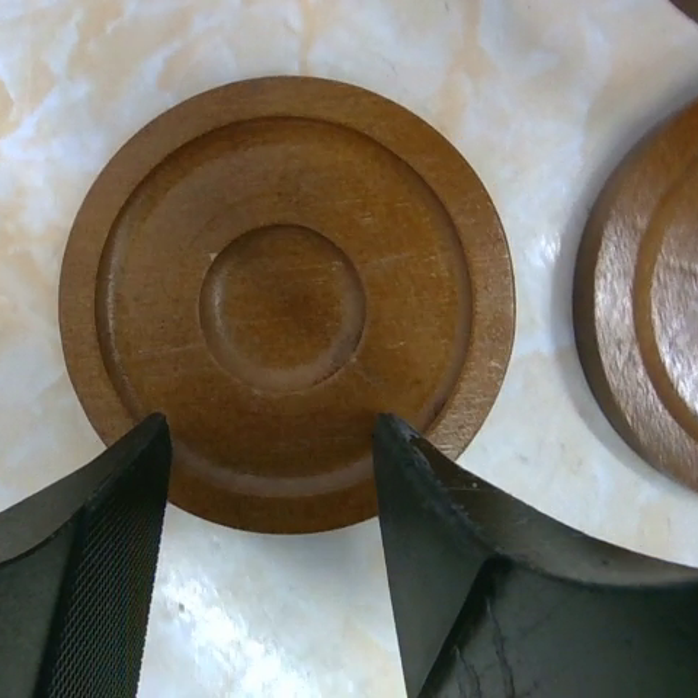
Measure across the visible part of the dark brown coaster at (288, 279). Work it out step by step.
True size ≈ 11.2 cm
Edges: (102, 435), (469, 167)
Size in the image = √((469 - 102)² + (435 - 167)²) = 454 px
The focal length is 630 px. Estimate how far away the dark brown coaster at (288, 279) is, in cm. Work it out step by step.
Distance from the camera = focal length · true size / size in the image = 630 · 11.2 / 454 = 15.5 cm
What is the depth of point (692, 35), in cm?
15.0
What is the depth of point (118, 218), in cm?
15.7
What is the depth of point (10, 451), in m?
0.167
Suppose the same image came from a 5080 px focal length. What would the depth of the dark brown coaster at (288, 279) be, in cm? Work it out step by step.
Distance from the camera = focal length · true size / size in the image = 5080 · 11.2 / 454 = 125.3 cm
